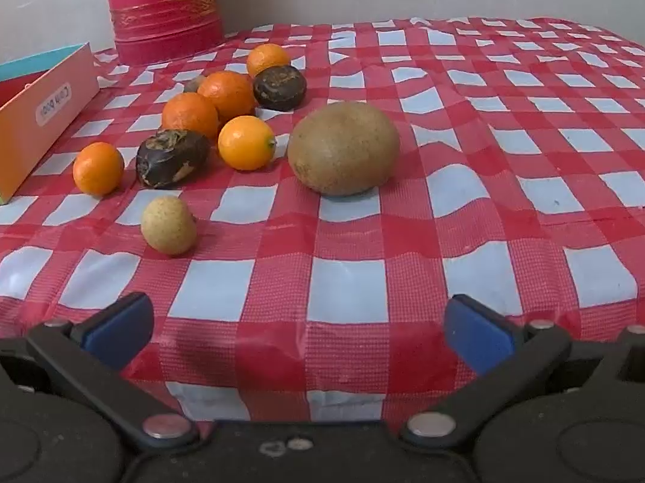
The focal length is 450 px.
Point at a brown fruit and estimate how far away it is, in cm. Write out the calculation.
Position in the image: (343, 150)
Endpoints: (291, 166), (396, 130)
Size in pixels = sqrt((396 - 291)^2 + (166 - 130)^2) = 111 px
True size: about 5.6 cm
Depth = focal length * true size / size in pixels = 450 * 5.6 / 111 = 22.7 cm
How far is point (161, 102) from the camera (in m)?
0.39
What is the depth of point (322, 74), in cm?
40.5
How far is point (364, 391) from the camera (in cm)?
15.0
